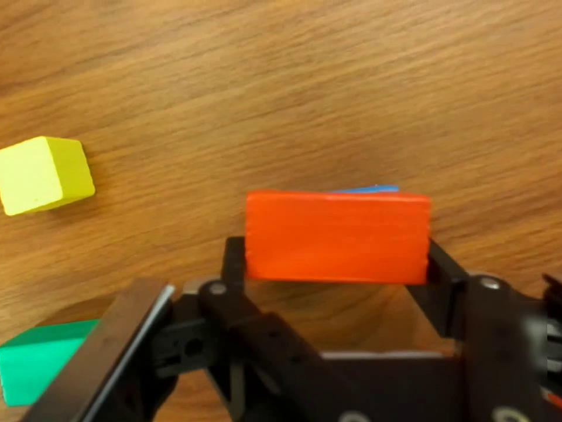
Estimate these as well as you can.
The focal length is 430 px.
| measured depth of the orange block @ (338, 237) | 5.9 in |
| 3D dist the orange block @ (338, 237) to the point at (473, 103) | 3.7 in |
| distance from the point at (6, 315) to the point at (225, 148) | 5.8 in |
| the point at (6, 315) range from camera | 8.6 in |
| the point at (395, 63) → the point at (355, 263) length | 3.7 in |
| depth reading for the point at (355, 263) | 5.9 in |
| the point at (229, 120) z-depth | 7.8 in |
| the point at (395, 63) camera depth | 7.5 in |
